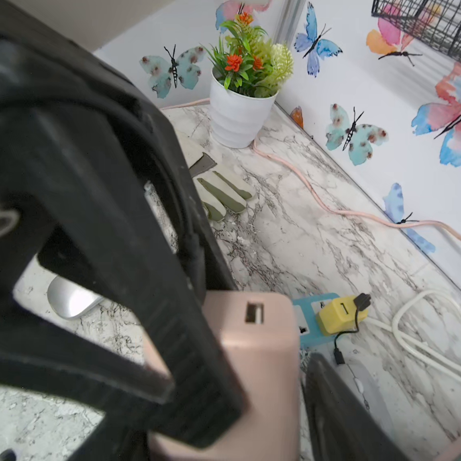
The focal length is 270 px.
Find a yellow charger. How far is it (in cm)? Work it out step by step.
Position in the image: (335, 317)
Edge pixels: (317, 321), (367, 307)
Size in the image = sqrt((367 - 317)^2 + (321 - 307)^2) = 52 px
True size: about 5.8 cm
Distance from the camera = focal length * true size / size in the image = 270 * 5.8 / 52 = 30.1 cm
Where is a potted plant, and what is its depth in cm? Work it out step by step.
Position in the image: (252, 63)
Edge pixels: (213, 66), (274, 100)
Size in the image = sqrt((274 - 213)^2 + (100 - 66)^2) = 70 px
True size: about 11.6 cm
Distance from the camera = focal length * true size / size in the image = 270 * 11.6 / 70 = 44.7 cm
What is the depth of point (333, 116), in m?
0.616
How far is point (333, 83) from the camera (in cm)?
59.7
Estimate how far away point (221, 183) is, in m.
0.467
